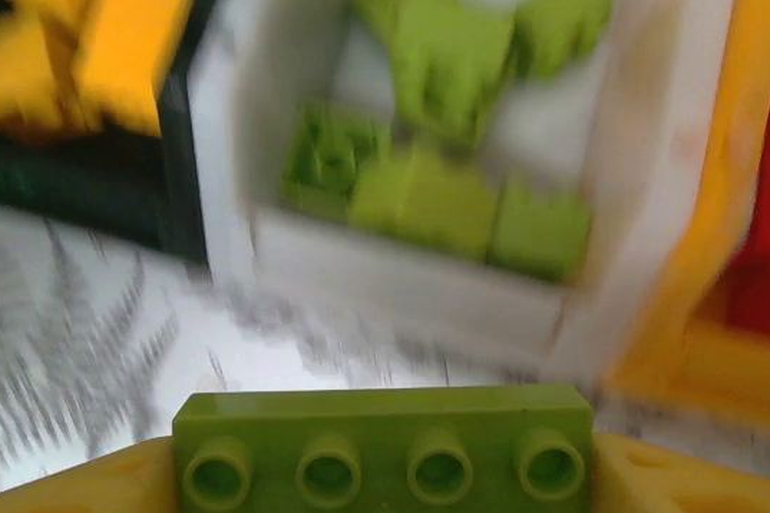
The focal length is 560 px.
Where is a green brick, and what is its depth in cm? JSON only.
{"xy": [395, 490], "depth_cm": 8.1}
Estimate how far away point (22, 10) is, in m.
0.199
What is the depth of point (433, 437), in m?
0.079
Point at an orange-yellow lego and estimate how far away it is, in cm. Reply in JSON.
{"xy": [136, 17], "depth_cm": 15.7}
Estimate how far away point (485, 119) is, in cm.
18.5
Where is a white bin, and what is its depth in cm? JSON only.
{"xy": [618, 129], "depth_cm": 16.3}
